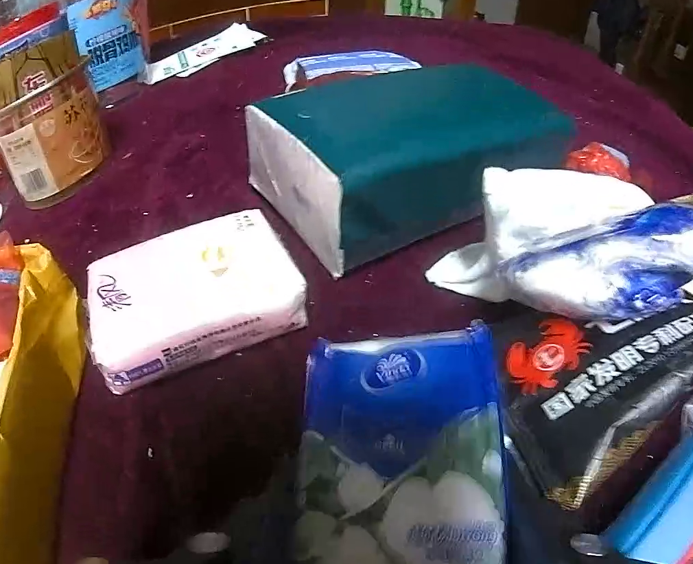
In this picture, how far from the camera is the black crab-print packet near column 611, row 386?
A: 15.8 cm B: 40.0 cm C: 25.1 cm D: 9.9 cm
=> D
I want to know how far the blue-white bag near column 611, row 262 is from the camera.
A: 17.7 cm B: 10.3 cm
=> B
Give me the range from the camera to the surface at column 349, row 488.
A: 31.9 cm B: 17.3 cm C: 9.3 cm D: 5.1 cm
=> C
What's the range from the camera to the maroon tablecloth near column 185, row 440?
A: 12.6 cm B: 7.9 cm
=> A
